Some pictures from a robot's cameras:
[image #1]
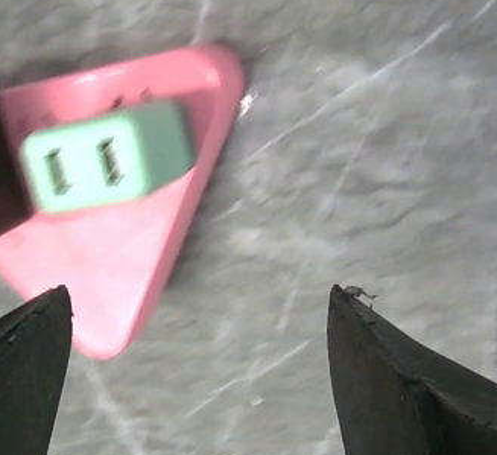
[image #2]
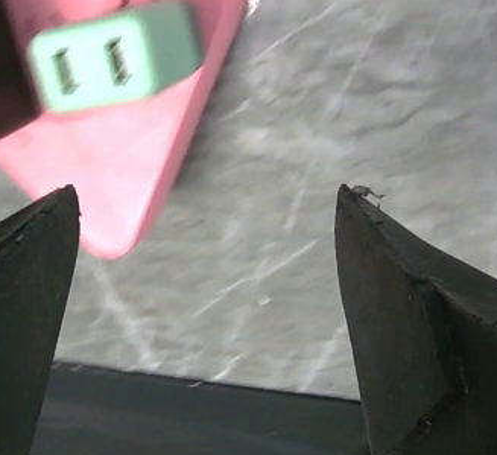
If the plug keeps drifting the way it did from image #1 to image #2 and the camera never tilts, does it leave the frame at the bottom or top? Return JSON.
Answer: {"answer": "top"}
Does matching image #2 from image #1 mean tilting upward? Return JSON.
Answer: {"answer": "no"}
